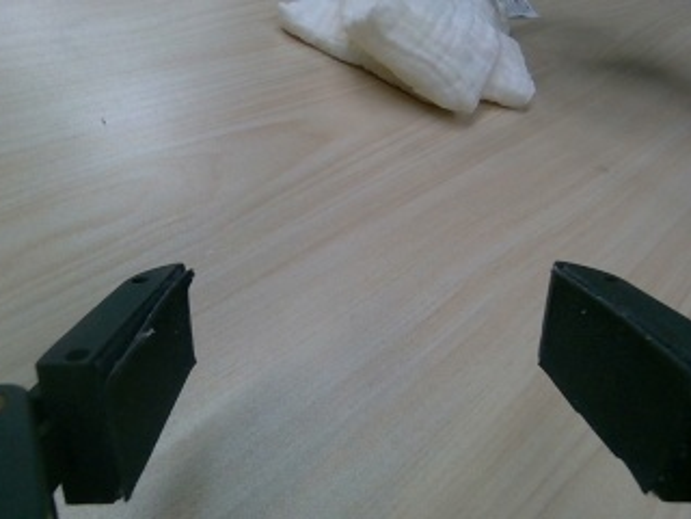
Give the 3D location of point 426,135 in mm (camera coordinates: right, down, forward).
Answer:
(41, -63, 240)

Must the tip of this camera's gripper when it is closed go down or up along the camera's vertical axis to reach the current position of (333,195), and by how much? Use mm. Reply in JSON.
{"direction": "up", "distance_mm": 34}

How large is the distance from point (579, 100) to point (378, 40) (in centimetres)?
14.3

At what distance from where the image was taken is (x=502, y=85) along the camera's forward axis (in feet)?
0.865

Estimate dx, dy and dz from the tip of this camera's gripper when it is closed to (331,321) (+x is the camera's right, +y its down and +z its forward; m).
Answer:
(-0.009, 0.013, 0.046)

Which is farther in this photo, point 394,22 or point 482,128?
point 482,128

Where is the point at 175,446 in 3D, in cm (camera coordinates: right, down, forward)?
(-4.6, 5.1, 12.5)

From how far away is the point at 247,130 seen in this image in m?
0.213

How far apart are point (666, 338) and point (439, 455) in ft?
0.277

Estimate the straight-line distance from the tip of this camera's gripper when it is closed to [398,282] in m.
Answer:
0.064

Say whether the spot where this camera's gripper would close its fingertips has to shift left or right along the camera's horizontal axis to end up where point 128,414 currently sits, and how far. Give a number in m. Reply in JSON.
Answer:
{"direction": "left", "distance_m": 0.036}

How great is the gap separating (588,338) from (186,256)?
0.127m

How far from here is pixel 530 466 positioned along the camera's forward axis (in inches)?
5.62

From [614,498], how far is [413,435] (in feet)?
0.204

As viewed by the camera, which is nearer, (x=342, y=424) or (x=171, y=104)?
(x=342, y=424)

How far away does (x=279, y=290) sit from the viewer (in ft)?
0.534

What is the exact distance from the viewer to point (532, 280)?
19.1 centimetres

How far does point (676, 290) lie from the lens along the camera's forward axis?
0.205m

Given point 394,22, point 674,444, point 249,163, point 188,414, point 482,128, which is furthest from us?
point 482,128

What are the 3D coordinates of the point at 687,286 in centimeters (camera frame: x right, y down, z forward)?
(14.7, 1.2, 20.8)

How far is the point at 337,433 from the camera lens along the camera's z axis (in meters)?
0.136

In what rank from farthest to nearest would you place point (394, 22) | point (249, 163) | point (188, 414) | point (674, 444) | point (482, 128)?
point (482, 128) → point (394, 22) → point (249, 163) → point (188, 414) → point (674, 444)

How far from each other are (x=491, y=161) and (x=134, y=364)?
20.8 cm

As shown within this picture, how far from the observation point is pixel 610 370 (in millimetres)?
80

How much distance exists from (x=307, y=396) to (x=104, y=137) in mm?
138

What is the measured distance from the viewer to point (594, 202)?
0.767ft

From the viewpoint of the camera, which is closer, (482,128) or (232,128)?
(232,128)
